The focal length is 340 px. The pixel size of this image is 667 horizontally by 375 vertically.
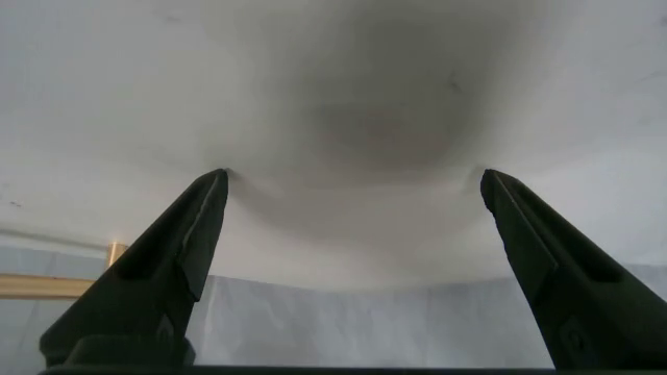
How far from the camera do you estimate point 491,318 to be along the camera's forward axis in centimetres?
56.7

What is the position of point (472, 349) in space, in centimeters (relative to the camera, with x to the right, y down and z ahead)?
(23.7, 27.7, 57.0)

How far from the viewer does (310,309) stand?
0.73 meters

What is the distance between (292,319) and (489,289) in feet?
1.35

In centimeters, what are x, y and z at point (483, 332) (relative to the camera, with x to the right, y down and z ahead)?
(25.4, 24.8, 56.8)

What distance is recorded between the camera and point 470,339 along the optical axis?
575 millimetres

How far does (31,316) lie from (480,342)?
2.373ft

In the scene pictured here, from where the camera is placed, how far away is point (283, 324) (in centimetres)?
75.8

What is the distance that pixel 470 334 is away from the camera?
0.58 metres

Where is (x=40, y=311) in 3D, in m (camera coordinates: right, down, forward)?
(-0.465, 0.203, 0.541)

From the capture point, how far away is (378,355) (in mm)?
643

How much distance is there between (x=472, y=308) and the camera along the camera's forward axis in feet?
1.91

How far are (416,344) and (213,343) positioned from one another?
510 mm

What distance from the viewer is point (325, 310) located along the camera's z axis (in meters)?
0.72

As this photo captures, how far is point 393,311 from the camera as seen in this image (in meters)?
0.65
